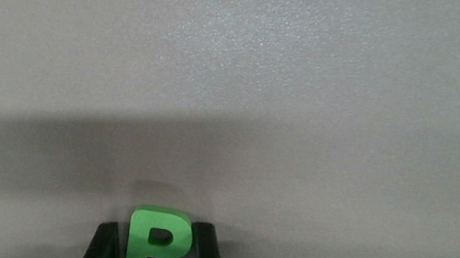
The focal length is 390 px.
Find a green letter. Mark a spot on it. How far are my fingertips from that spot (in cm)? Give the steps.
Where the fingertips would meet: at (155, 243), depth ~ 16.4 cm
Green letter: at (160, 236), depth ~ 15.3 cm
Forward = object depth - fingertip depth = 15.3 - 16.4 = -1.1 cm
Right of the fingertips ~ 0.3 cm
Down from the fingertips ~ -0.7 cm
Distance = sqrt(forward**2 + right**2 + down**2) = sqrt((-1.1)**2 + 0.3**2 + (-0.7)**2) = 1.3 cm
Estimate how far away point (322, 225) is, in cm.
15.4
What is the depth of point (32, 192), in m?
0.154
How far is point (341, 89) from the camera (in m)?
0.152
